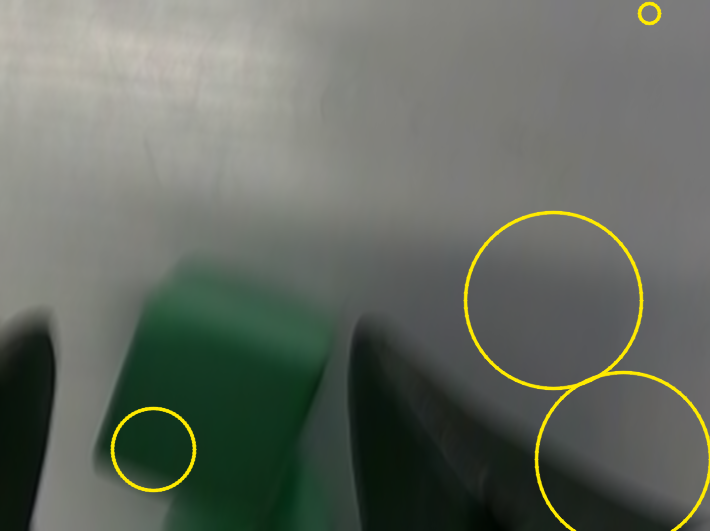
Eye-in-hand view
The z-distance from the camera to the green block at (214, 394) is 14.5cm.
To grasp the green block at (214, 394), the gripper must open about 2.8cm.
